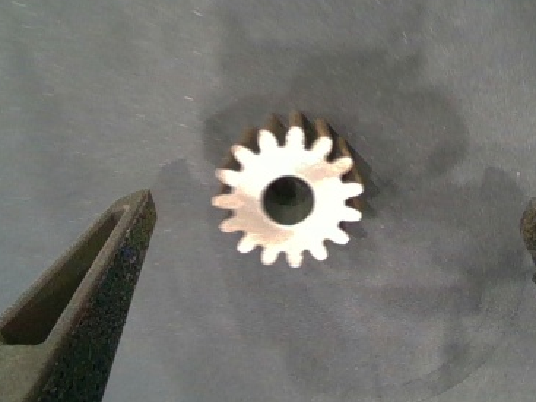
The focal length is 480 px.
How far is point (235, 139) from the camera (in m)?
0.150
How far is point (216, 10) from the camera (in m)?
0.135
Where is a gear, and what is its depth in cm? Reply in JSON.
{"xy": [288, 162], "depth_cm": 13.0}
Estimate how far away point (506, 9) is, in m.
0.136
